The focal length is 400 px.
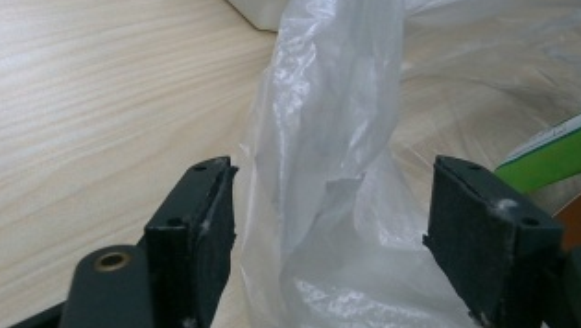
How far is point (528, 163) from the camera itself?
19.0 centimetres

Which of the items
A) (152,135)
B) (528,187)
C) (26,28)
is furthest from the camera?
(26,28)

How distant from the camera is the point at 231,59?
26.7 centimetres

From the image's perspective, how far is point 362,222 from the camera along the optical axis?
196 millimetres

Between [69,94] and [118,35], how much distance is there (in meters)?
0.06

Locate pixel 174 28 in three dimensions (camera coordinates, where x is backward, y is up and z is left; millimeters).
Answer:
(-277, 94, 80)

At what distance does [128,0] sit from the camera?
0.29m

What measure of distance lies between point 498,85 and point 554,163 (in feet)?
0.47

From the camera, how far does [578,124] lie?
0.569 feet

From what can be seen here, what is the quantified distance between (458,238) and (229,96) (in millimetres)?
181

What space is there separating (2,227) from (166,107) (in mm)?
97

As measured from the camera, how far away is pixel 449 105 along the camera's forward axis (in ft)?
0.91

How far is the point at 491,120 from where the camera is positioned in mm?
274

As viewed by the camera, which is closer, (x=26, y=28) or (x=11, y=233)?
(x=11, y=233)

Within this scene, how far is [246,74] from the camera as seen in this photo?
0.851ft

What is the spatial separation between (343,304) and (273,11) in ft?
0.65

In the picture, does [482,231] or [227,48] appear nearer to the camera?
[482,231]

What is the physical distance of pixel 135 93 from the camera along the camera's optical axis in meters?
0.23

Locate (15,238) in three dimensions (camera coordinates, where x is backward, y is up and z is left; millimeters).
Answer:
(-167, -31, 113)

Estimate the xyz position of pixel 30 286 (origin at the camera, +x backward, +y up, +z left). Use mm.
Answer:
(-156, -47, 100)

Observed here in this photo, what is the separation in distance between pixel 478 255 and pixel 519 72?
278 mm

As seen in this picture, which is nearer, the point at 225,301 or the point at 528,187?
the point at 225,301

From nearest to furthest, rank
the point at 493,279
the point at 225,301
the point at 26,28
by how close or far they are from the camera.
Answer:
the point at 493,279 → the point at 225,301 → the point at 26,28
